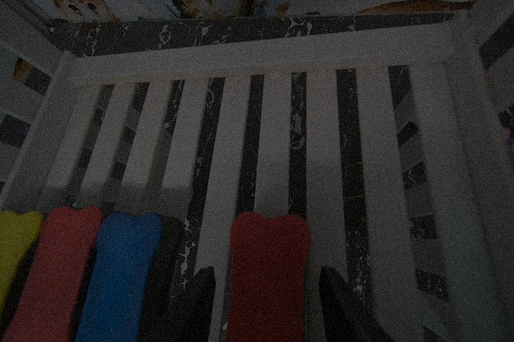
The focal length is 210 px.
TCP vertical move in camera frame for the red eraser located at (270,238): Up.
